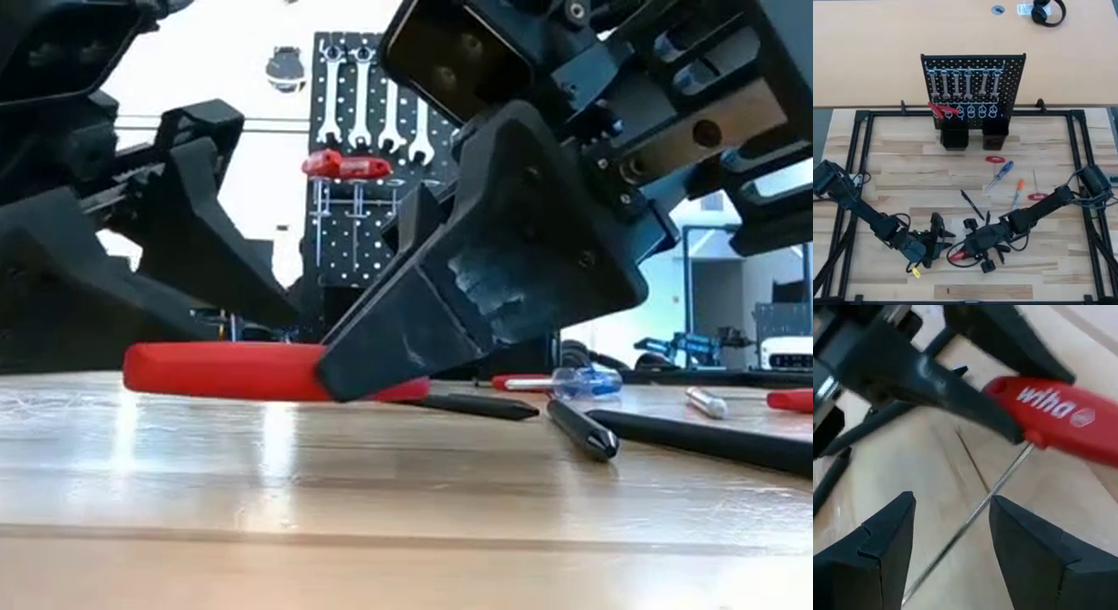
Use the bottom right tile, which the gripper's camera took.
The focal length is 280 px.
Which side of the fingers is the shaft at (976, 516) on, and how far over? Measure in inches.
0.6 in right to line up with the shaft at (976, 516).
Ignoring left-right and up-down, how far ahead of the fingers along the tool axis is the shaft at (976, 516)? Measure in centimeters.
Estimated 2.6 cm.
